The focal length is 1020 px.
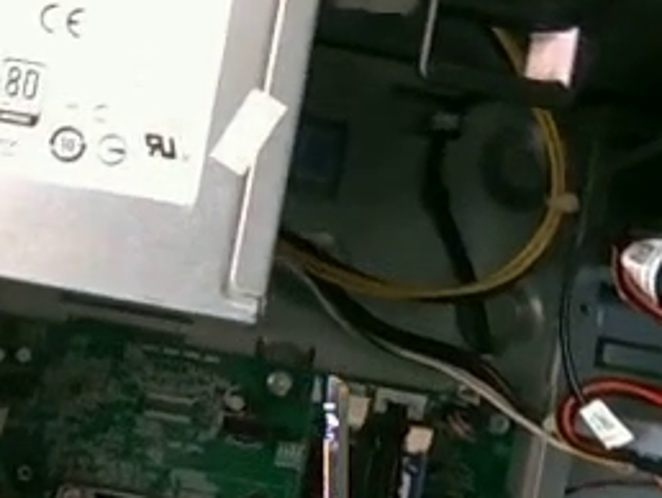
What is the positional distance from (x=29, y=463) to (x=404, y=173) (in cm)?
15.7

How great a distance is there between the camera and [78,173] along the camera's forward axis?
0.188 metres

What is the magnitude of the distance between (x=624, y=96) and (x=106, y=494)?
0.210 metres

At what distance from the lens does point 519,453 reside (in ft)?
1.138

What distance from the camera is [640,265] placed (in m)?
0.284

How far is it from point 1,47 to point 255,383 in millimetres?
167

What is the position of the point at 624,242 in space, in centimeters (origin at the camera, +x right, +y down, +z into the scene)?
(8.4, -0.1, 30.0)

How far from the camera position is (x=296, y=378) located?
0.331 m

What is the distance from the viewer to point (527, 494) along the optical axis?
0.345 m

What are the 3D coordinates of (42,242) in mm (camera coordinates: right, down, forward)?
(-54, -1, 187)

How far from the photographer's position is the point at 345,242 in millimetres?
346

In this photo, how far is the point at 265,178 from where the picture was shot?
19.2 centimetres

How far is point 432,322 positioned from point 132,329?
10.0 centimetres

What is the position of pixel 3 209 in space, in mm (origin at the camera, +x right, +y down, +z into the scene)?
(-61, -7, 187)

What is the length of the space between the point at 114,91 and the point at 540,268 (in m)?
0.200

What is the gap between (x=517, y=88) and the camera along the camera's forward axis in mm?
201

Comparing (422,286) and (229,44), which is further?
(422,286)

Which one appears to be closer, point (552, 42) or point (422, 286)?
point (552, 42)

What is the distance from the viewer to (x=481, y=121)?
0.354 m

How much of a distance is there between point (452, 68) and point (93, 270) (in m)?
0.078
